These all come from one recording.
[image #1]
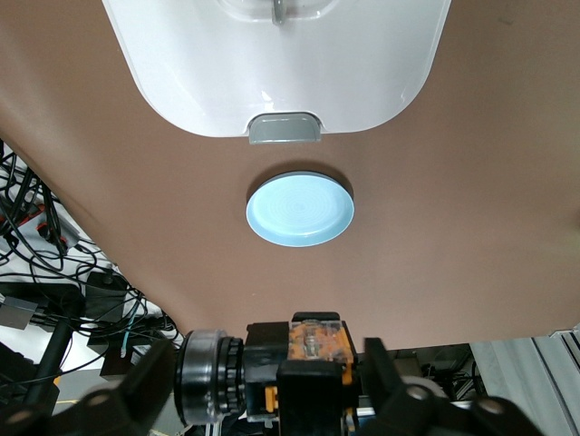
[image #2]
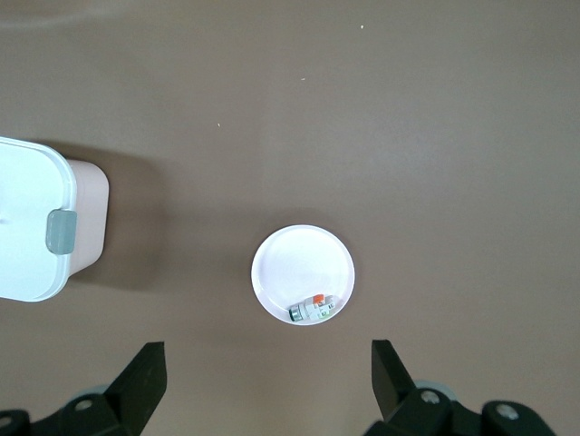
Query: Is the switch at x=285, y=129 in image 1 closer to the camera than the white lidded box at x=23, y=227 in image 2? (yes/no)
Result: yes
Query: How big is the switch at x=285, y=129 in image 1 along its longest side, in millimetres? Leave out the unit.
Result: 63
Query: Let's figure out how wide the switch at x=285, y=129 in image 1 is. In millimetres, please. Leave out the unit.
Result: 25
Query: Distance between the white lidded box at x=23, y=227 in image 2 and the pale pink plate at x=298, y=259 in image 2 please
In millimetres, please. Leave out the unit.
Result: 431
